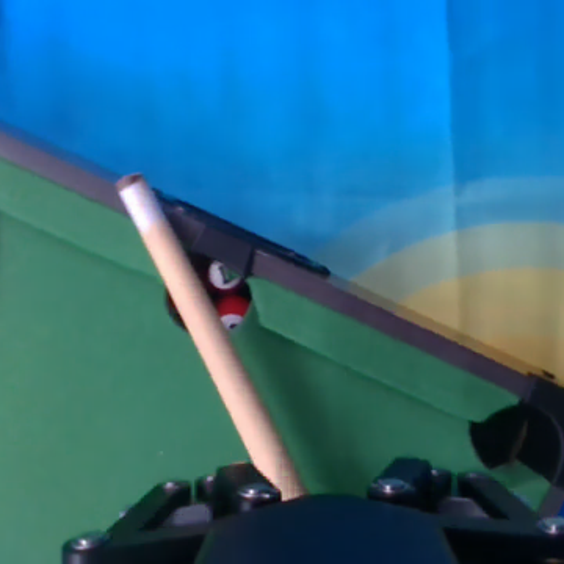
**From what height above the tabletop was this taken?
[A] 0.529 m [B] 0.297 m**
B

